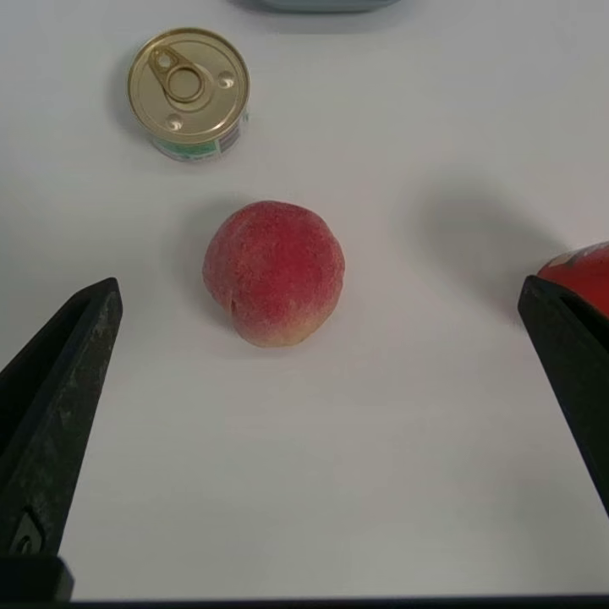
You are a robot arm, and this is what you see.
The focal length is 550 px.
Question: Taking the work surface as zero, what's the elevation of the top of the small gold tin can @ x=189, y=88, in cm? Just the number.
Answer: 3.8

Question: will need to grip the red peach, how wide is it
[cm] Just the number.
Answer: 6.3

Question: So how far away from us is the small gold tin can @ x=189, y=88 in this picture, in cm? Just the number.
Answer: 29.7

